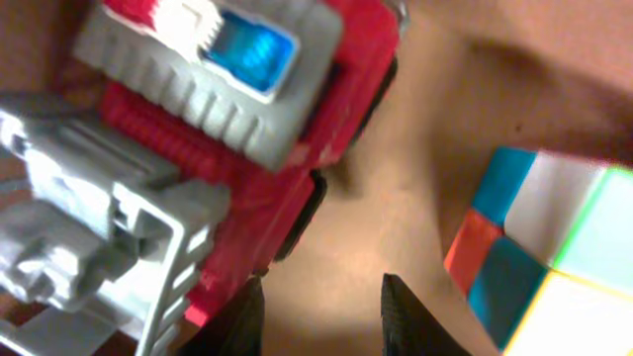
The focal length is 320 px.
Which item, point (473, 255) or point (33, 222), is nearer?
point (33, 222)

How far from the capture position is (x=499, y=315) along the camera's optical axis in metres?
0.085

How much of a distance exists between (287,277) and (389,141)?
0.069 metres

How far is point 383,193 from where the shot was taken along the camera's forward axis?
12.3cm

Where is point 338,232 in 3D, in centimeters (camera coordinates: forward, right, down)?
(12.8, 1.0, 2.2)

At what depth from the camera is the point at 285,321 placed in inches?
5.43

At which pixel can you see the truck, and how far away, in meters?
(199, 130), 0.058 meters

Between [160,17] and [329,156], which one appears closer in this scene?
[160,17]

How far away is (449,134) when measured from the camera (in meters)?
0.116

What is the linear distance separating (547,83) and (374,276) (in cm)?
9.3

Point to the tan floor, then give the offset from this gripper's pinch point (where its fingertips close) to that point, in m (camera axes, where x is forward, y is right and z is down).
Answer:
(396, 188), offset (0.027, 0.032, -0.030)

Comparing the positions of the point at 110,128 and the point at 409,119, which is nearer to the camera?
the point at 110,128

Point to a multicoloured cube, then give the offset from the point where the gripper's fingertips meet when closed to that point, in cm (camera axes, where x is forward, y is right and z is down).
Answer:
[554, 248], offset (-2.0, 5.7, -1.8)

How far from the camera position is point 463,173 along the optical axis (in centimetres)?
11.8

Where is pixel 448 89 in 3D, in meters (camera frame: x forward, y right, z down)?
(0.113, 0.048, -0.031)

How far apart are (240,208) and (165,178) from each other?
2.0cm

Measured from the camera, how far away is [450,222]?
0.122 metres

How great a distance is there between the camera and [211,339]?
6.1cm

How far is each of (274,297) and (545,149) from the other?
4.66 inches

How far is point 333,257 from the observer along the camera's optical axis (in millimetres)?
130
